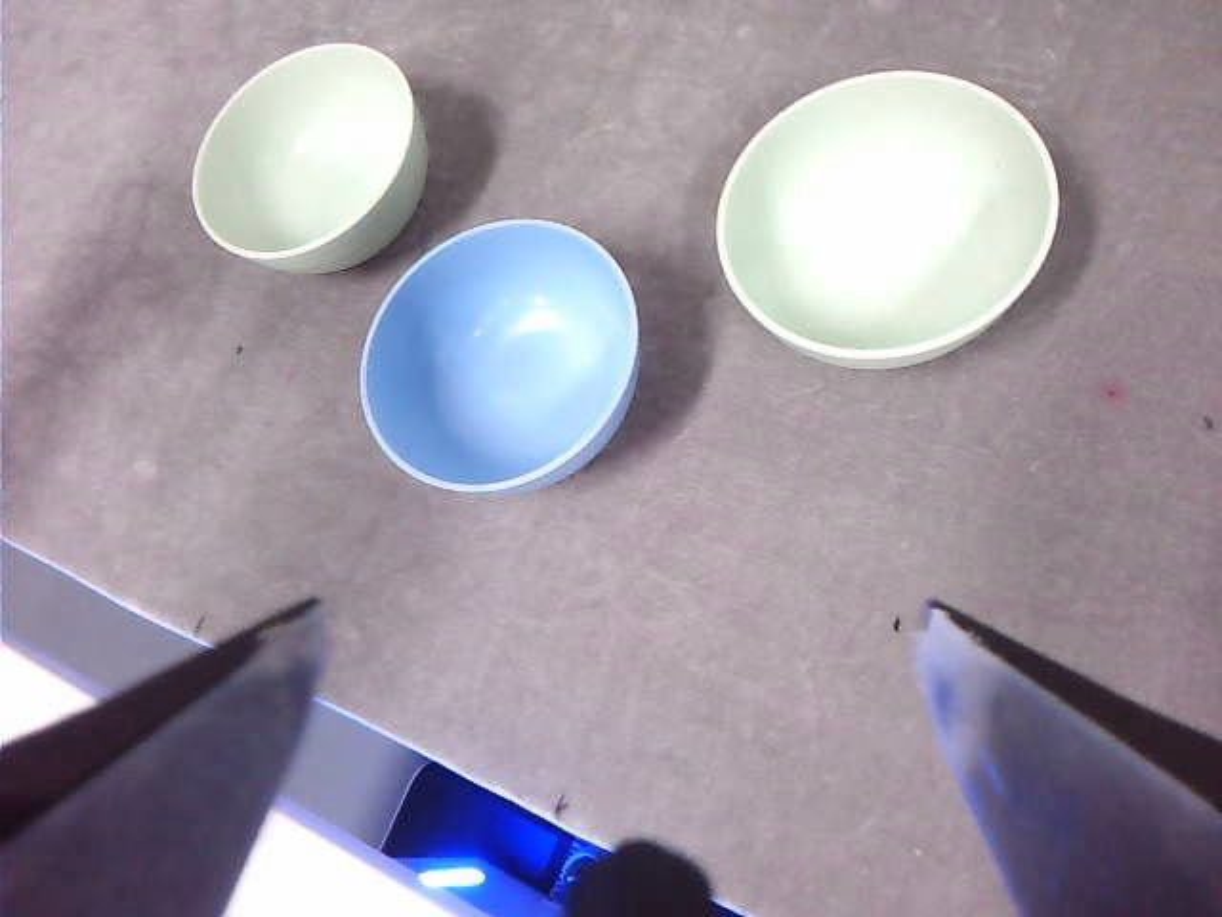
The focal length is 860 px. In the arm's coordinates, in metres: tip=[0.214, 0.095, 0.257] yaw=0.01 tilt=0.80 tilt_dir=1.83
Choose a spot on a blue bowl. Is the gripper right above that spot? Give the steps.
Blue bowl: pixel (499, 363)
Where the gripper would land: (768, 744)
Offset right in the picture: about -0.128 m
Offset up in the picture: about 0.190 m
Picture right, in the arm's axes = (cos(yaw), sin(yaw)) = (cos(0.01), sin(0.01)) = (1.000, 0.010)
Picture up, in the arm's axes = (-sin(yaw), cos(yaw)) = (-0.010, 1.000)
Move = offset right * picture right + offset up * picture up = -0.128 * (1.000, 0.010) + 0.190 * (-0.010, 1.000) = (-0.130, 0.189) m
Target = tip + move = (0.214, 0.095) + (-0.130, 0.189) = (0.084, 0.284) m
Distance to move = sqrt((-0.130)^2 + 0.189^2) = 0.229 m
Lined up (within 0.02 m)? 0.229 >= 0.02, so no
